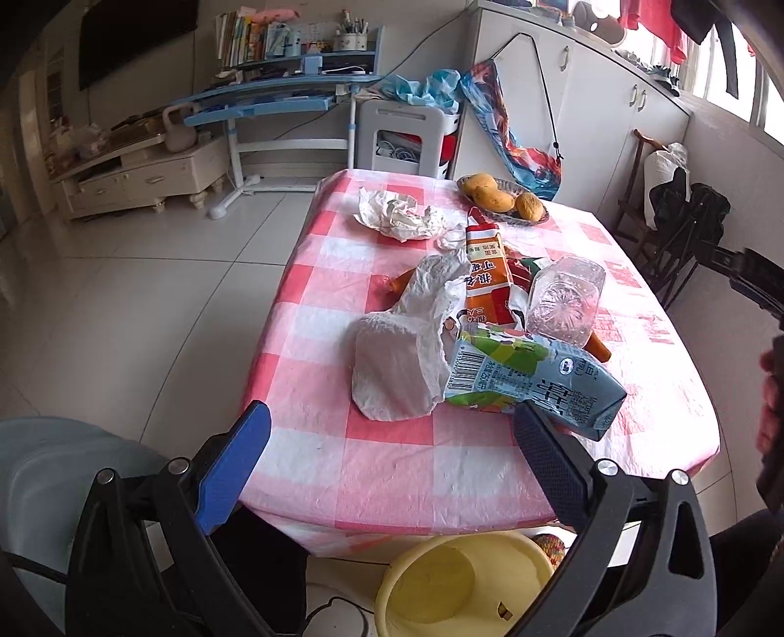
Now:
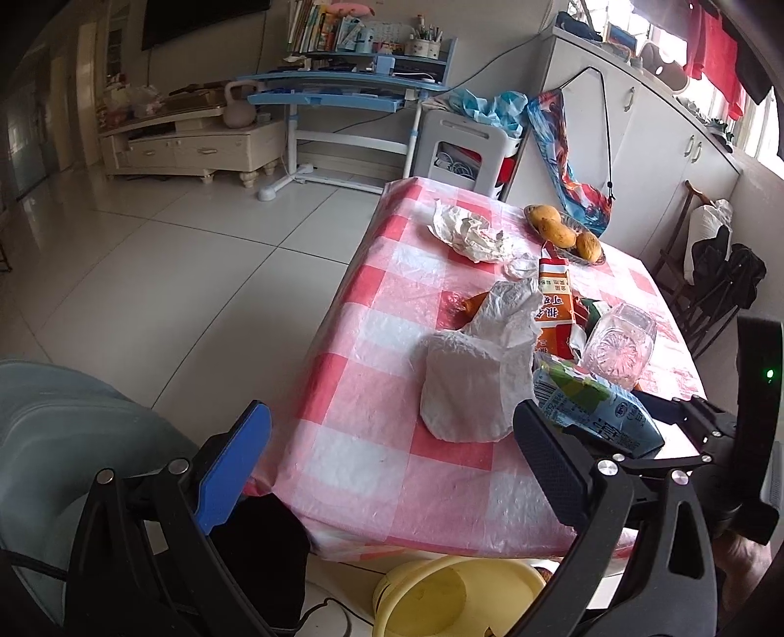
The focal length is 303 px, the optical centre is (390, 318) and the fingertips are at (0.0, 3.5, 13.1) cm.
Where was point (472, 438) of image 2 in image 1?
[407, 415]
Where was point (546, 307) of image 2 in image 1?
[477, 274]
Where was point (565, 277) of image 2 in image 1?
[495, 240]
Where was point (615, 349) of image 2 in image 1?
[559, 304]
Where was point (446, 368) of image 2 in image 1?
[372, 349]
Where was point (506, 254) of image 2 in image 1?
[435, 228]
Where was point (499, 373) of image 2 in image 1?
[416, 346]
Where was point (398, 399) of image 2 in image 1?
[330, 387]
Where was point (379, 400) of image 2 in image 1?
[312, 390]
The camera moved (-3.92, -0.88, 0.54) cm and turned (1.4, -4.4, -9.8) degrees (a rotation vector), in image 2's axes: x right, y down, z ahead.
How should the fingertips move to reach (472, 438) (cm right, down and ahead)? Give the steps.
In image 1: (407, 415)
Lens distortion: too large to triangulate
Estimated depth ≈ 17.7 cm
Right of the camera ≈ 5.3 cm
Down from the camera ≈ 7.7 cm
Offset = (right, down, depth) - fingertips = (5.3, 7.7, 17.7) - (0.0, 3.5, 13.1) = (5.3, 4.2, 4.6) cm
Between the fingers? no
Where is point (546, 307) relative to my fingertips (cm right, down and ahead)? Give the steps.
In image 1: (477, 274)
Lens distortion: too large to triangulate
Estimated depth ≈ 23.9 cm
Right of the camera ≈ 13.6 cm
Down from the camera ≈ -1.0 cm
Offset = (right, down, depth) - fingertips = (13.6, -1.0, 23.9) - (0.0, 3.5, 13.1) = (13.6, -4.5, 10.8) cm
Between the fingers? no
